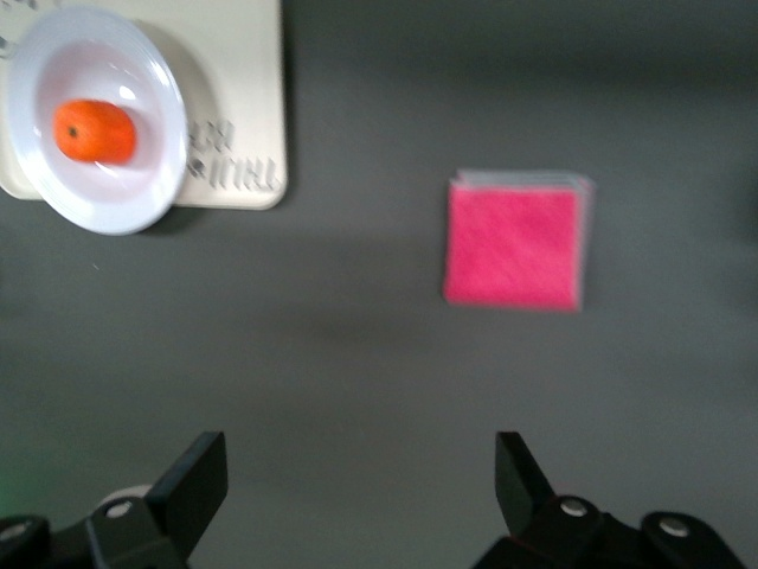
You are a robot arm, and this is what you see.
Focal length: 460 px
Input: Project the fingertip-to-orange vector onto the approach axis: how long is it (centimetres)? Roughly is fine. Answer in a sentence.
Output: The remaining forward travel before the fingers are even with the orange is 31 centimetres.
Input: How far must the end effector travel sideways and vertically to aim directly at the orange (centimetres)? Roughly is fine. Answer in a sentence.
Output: To aim the arm at the orange, jog it 27 centimetres left and 18 centimetres up.
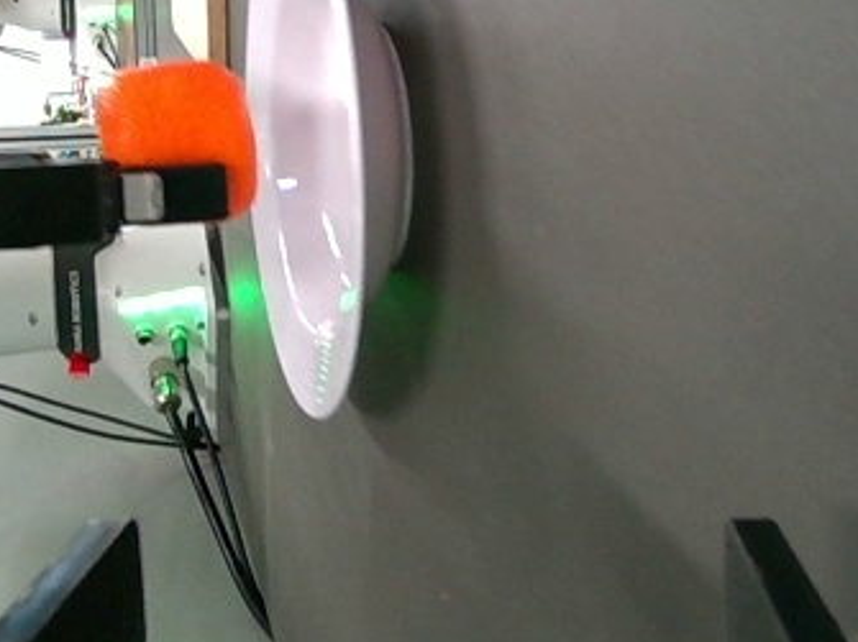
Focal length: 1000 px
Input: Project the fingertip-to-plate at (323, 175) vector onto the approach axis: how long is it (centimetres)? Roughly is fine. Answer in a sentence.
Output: The remaining forward travel before the fingers are even with the plate is 28 centimetres.
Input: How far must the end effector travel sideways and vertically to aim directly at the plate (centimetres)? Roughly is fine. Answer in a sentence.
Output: To aim the arm at the plate, jog it 5 centimetres left and 4 centimetres up.
